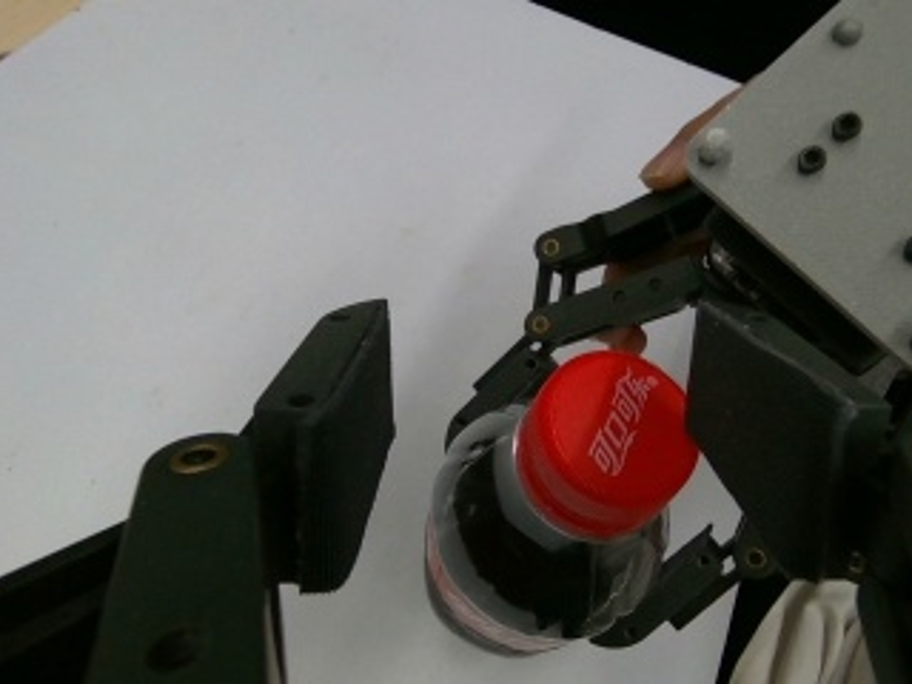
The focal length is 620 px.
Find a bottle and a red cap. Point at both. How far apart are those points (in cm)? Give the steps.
Bottle: at (565, 471), depth ≈ 11.6 cm
Red cap: at (608, 451), depth ≈ 11.8 cm
Gap across the image ≈ 0.9 cm
Depth gap = 11.8 − 11.6 = 0.2 cm
Distance = √(gap across the image² + depth gap²) = √(0.9² + 0.2²) = 0.9 cm
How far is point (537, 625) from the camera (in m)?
0.154
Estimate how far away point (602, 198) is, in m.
0.386
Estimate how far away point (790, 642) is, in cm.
26.9
